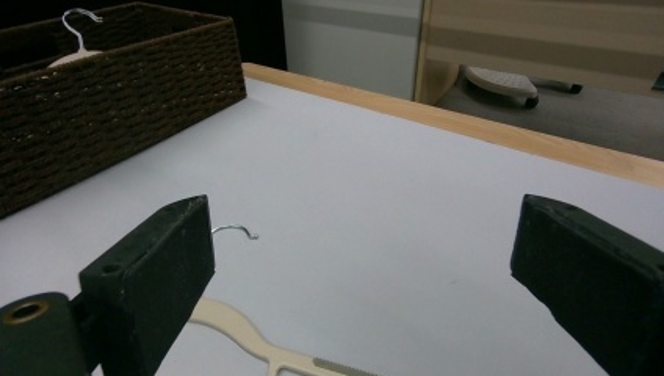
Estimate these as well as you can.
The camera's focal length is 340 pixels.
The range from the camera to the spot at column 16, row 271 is 11.7 inches.
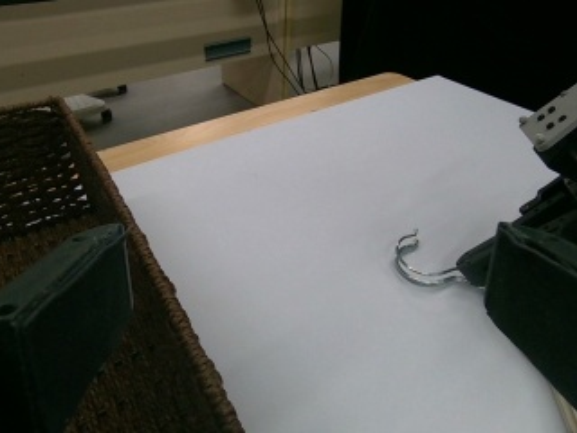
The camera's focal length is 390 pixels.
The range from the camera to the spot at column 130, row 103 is 77.5 inches.
